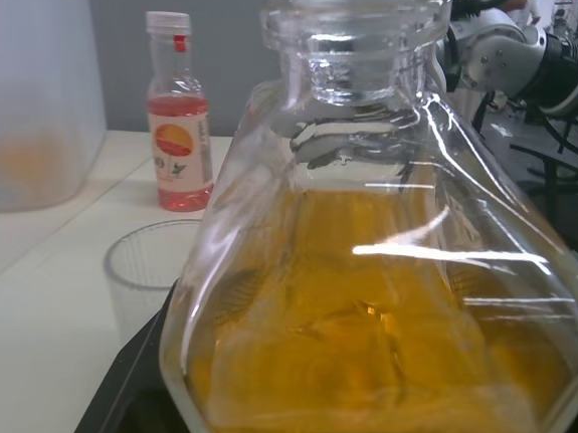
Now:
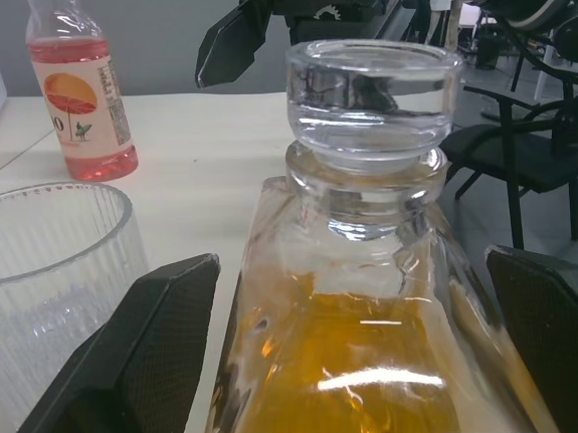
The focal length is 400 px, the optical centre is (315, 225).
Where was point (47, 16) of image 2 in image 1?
[167, 81]
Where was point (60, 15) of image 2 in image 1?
[177, 80]
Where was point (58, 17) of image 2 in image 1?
[175, 82]
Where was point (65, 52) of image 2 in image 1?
[175, 108]
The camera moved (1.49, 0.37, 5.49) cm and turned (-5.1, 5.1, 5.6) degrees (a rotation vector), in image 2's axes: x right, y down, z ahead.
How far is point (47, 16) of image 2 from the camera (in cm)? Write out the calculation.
In image 1: (167, 81)
Lens distortion: small
With the camera's turn undone = (167, 81) rotated by (5.1, -5.1, -5.6) degrees = (102, 51)
Parallax in x = 102 - 47 = 55 px
Pixels from centre = 102 - 315 = -213 px
Depth = (focal length * move right - pixels from centre * move ahead) / parallax = (400 * 1.49 - (-213) * 5.49) / 55 = (596 - (-1169.37)) / 55 = 1765.37 / 55 = 32.1 cm
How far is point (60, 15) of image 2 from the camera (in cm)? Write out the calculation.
In image 1: (177, 80)
Lens distortion: small
With the camera's turn undone = (177, 80) rotated by (5.1, -5.1, -5.6) degrees = (113, 49)
Parallax in x = 113 - 60 = 53 px
Pixels from centre = 113 - 315 = -202 px
Depth = (focal length * move right - pixels from centre * move ahead) / parallax = (400 * 1.49 - (-202) * 5.49) / 53 = (596 - (-1108.98)) / 53 = 1704.98 / 53 = 32.2 cm
